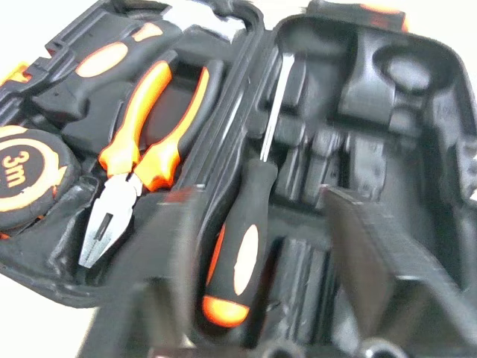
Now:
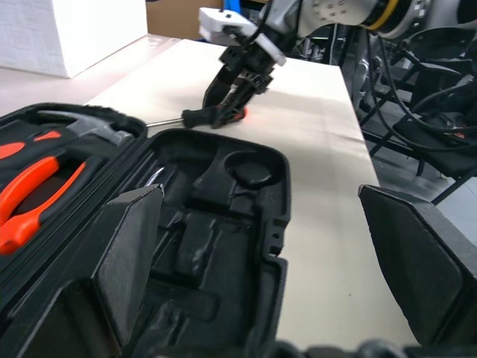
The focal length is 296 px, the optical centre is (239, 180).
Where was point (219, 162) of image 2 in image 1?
[365, 61]
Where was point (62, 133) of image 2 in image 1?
[163, 27]
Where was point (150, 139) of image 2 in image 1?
[273, 31]
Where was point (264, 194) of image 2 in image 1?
[435, 107]
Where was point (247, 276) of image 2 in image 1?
[426, 216]
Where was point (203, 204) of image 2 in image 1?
[354, 121]
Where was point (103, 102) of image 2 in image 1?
out of view
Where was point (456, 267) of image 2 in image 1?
on the gripper
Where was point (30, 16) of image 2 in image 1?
out of view
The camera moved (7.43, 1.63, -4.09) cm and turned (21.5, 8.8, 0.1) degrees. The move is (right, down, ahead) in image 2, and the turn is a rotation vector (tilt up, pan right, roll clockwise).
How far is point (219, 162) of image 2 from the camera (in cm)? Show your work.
Match in image 1: (365, 61)
Lens distortion: small
Corrected for the turn = (365, 61) rotated by (-21.5, -8.8, -0.1) degrees = (307, 181)
Shift in x = 307 - 219 = 88 px
Pixels from centre = 307 - 239 = 68 px
Depth = (focal length * move right - pixels from centre * move ahead) / shift = (296 * 7.43 - 68 * (-4.09)) / 88 = (2199.28 - (-278.12)) / 88 = 2477.4 / 88 = 28.2 cm
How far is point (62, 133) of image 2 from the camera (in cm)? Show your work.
Match in image 1: (163, 27)
Lens distortion: small
Corrected for the turn = (163, 27) rotated by (-21.5, -8.8, -0.1) degrees = (123, 146)
Shift in x = 123 - 62 = 61 px
Pixels from centre = 123 - 239 = -116 px
Depth = (focal length * move right - pixels from centre * move ahead) / shift = (296 * 7.43 - (-116) * (-4.09)) / 61 = (2199.28 - 474.44) / 61 = 1724.84 / 61 = 28.3 cm
